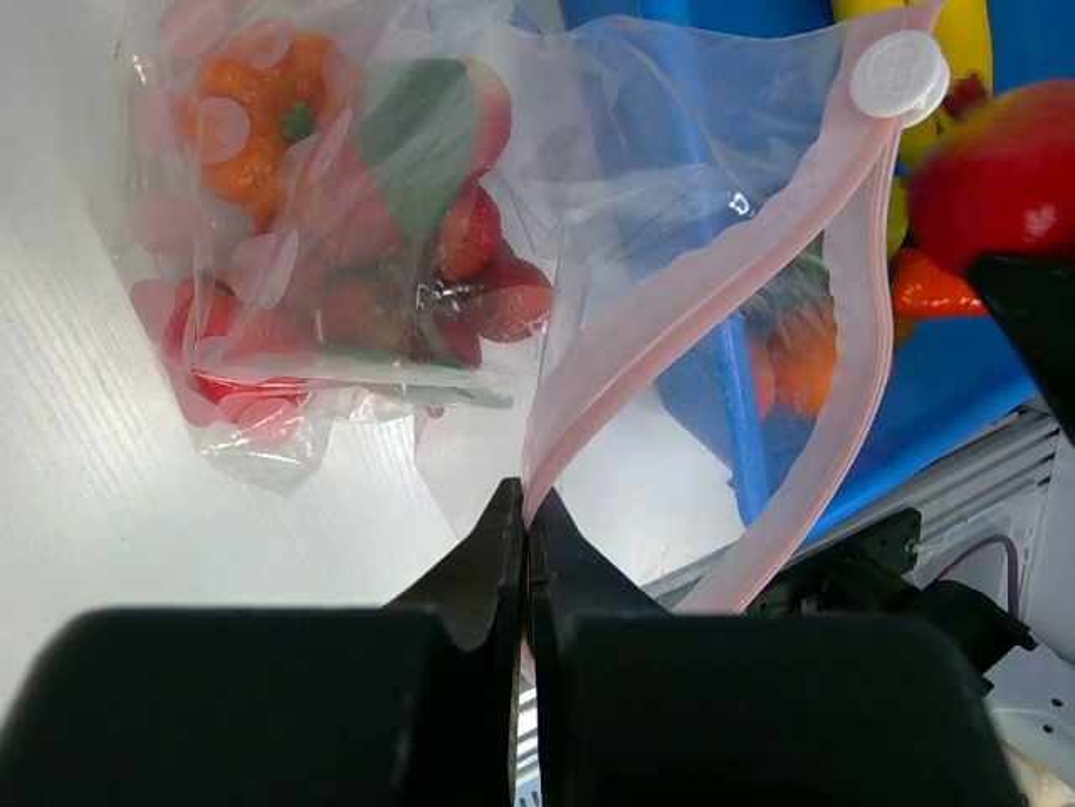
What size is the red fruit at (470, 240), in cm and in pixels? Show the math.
Real span ≈ 3.4 cm
Edge pixels: (470, 189), (470, 276)
Span in the image = 276 - 189 = 87 px
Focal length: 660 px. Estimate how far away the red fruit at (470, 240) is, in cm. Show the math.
Depth = focal length × real span / span in the image = 660 × 3.4 / 87 = 25.8 cm
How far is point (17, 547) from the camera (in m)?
0.31
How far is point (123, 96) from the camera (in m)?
0.27
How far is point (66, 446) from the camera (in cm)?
30.6
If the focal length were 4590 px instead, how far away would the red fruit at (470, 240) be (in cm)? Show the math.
Depth = focal length × real span / span in the image = 4590 × 3.4 / 87 = 179.4 cm
